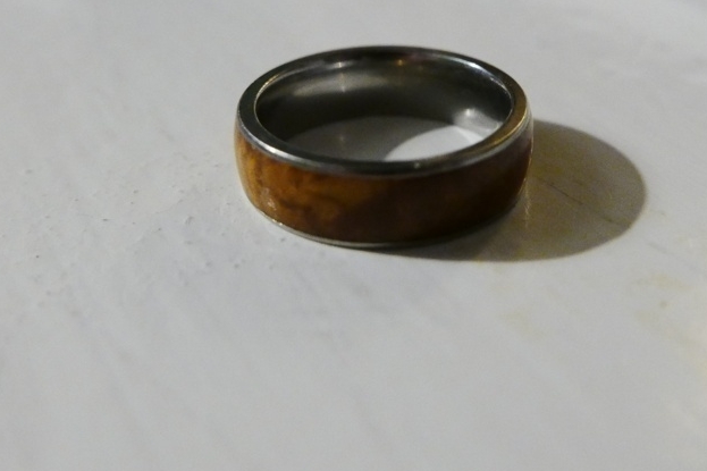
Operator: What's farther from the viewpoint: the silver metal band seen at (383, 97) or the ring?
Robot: It's the silver metal band.
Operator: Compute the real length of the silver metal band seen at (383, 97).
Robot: Best guess, 2.2 centimeters.
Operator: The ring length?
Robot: Looks like 2.1 centimeters.
